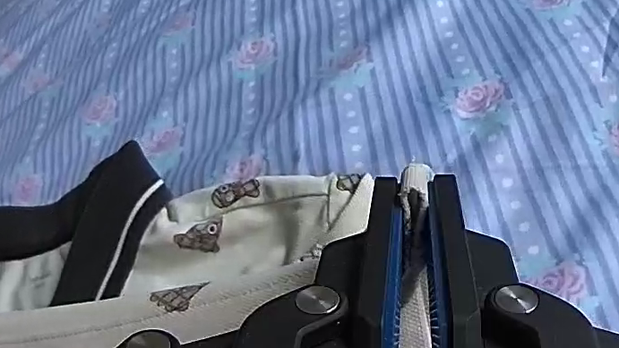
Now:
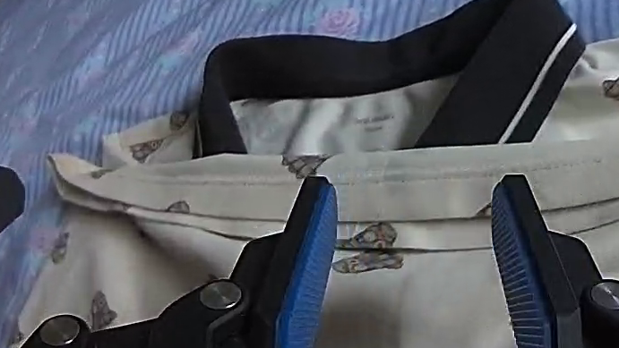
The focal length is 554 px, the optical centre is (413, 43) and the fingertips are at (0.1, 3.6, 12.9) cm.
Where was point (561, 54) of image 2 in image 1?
[139, 214]
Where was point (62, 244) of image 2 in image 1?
out of view
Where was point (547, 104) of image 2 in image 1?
[130, 261]
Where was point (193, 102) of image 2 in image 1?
out of view
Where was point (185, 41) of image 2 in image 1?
out of view
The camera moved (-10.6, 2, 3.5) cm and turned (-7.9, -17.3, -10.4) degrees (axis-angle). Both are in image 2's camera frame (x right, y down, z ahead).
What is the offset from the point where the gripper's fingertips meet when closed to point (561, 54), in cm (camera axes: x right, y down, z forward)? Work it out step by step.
Same point in image 1: (139, 214)
Lens distortion: too large to triangulate
Estimated depth ≈ 18.8 cm
Right of the camera = (x - centre x) × depth / focal length = (561 - 413) × 18.8 / 554 = 5.0 cm
Down from the camera = (y - centre y) × depth / focal length = (54 - 43) × 18.8 / 554 = 0.4 cm
From the fingertips = (right, down, depth) - fingertips = (5.0, 0.4, 18.8) - (0.1, 3.6, 12.9) = (4.9, -3.2, 5.9) cm
Is that point where the fingertips would close? no
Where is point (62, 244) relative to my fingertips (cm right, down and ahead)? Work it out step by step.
Same point in image 1: out of view, so can't triangulate
Estimated depth ≈ 22.9 cm
Right of the camera ≈ -18.1 cm
Down from the camera ≈ 10.4 cm
From the fingertips = (right, down, depth) - fingertips = (-18.1, 10.4, 22.9) - (0.1, 3.6, 12.9) = (-18.2, 6.8, 10.0) cm
Is that point where the fingertips would close? no
